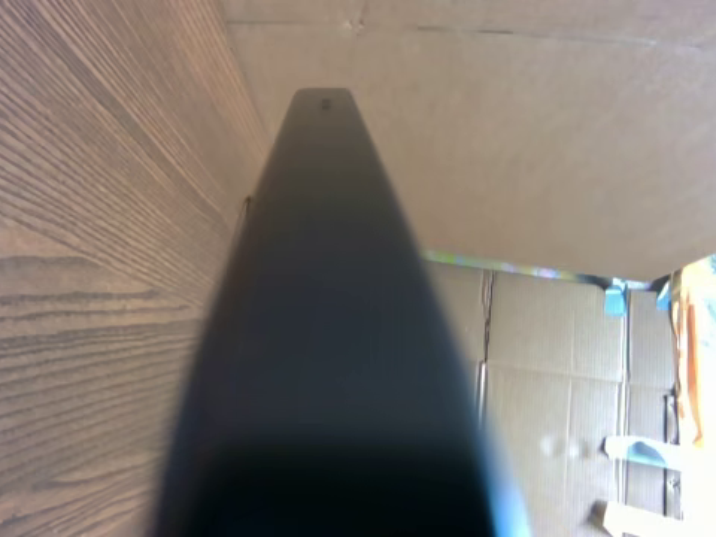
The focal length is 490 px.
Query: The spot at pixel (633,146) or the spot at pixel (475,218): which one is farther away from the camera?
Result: spot at pixel (475,218)
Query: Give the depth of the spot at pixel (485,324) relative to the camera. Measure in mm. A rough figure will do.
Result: 1145
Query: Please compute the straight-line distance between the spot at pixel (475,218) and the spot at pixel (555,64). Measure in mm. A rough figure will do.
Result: 415
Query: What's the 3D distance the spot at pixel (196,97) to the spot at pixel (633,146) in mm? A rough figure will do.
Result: 503
